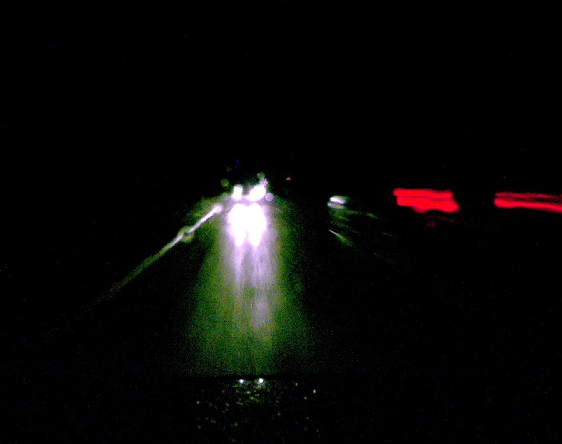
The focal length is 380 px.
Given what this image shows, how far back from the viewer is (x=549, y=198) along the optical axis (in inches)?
170

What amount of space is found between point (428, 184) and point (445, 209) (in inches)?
23.6

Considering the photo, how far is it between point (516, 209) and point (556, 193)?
512mm

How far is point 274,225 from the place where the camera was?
48.2 ft

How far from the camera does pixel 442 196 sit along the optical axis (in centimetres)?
503

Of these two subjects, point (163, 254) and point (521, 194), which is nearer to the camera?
point (521, 194)

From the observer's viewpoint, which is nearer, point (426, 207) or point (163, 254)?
point (426, 207)

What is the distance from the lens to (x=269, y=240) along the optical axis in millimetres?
11086

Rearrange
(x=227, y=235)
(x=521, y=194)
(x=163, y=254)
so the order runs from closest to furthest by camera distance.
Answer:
(x=521, y=194) → (x=163, y=254) → (x=227, y=235)

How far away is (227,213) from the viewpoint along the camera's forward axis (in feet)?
70.1

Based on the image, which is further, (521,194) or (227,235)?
(227,235)

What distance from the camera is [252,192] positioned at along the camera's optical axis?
104ft

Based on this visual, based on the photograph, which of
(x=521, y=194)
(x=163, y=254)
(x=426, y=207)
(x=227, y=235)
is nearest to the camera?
(x=521, y=194)

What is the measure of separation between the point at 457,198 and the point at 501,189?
0.51 meters

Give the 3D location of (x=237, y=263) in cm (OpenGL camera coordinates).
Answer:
(-91, -87, -797)

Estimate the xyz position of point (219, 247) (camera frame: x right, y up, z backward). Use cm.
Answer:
(-163, -69, -1004)

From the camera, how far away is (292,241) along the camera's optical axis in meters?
10.8

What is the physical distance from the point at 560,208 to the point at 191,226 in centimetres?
1104

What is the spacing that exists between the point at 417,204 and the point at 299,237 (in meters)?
5.73

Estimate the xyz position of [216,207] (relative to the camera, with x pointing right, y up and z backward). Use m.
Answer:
(-4.12, 0.91, -23.97)

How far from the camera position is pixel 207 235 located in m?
12.3

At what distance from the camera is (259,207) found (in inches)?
1017

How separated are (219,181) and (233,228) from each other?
6294cm
